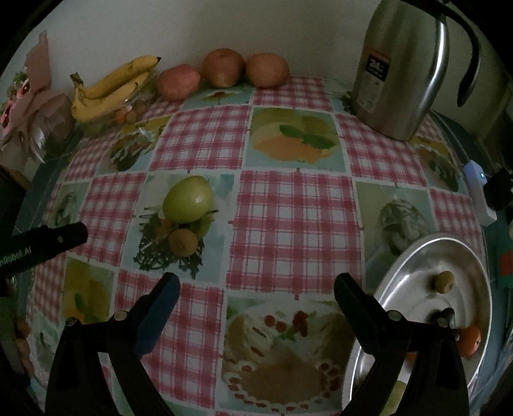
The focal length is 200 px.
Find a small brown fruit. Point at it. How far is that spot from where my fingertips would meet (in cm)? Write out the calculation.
Where the fingertips would meet: pixel (257, 273), depth: about 12.9 cm
Small brown fruit: pixel (183, 242), depth: about 15.9 cm
Forward = object depth - fingertip depth = 15.9 - 12.9 = 3.0 cm
Right of the fingertips: about -6.3 cm
Down from the fingertips: about -1.7 cm
Straight-line distance = sqrt(forward^2 + right^2 + down^2) = sqrt(3.0^2 + (-6.3)^2 + (-1.7)^2) = 7.2 cm
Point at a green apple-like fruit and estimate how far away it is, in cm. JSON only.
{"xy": [188, 199], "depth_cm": 16.3}
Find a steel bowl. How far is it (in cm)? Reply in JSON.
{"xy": [417, 256], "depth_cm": 13.3}
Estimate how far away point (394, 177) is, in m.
0.193
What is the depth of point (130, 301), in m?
0.159
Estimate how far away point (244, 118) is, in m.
0.243
